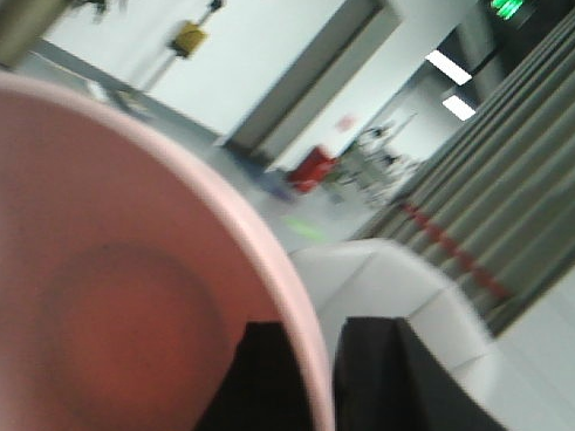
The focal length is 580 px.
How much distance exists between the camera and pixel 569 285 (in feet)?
7.741

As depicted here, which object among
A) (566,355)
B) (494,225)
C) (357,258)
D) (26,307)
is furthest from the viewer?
(494,225)

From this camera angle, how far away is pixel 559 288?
7.801 feet

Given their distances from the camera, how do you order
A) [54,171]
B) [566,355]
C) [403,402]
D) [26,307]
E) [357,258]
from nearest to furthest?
[403,402], [54,171], [26,307], [357,258], [566,355]

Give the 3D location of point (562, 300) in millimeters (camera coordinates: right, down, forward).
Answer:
(1137, 351, 2356)

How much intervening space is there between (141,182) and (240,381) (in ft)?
0.183

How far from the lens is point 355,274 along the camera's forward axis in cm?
108.3

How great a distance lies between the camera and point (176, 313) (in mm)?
146

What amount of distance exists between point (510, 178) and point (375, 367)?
3.176m

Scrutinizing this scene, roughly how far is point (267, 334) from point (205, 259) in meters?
0.036

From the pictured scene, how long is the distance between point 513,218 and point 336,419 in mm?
3142

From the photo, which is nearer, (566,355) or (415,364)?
(415,364)

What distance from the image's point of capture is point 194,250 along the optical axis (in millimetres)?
137

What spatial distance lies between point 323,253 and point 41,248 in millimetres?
923

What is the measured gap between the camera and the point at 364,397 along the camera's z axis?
87 mm

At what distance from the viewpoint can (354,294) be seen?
3.540 ft

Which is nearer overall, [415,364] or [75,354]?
[415,364]

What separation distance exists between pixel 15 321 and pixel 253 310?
6.7 centimetres

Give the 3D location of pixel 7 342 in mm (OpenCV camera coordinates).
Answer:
(-73, 33, 156)

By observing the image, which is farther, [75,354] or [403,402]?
[75,354]

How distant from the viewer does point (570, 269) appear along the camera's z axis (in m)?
2.383

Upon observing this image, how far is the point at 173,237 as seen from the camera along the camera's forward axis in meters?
0.139

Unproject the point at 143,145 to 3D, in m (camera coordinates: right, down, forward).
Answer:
(-0.024, -0.011, 0.096)
